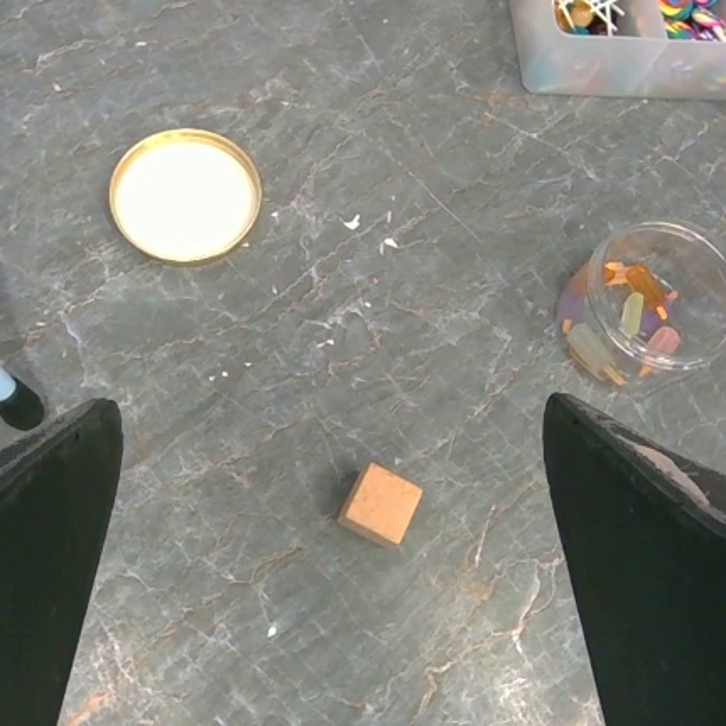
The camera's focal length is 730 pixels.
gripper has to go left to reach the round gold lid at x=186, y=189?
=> yep
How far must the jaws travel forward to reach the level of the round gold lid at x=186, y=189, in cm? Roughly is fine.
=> 25
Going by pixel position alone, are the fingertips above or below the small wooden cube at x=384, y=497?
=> above
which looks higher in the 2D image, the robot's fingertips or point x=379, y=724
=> the robot's fingertips
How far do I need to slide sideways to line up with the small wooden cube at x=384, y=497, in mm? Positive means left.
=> -24
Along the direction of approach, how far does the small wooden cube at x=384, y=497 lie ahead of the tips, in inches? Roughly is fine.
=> 3
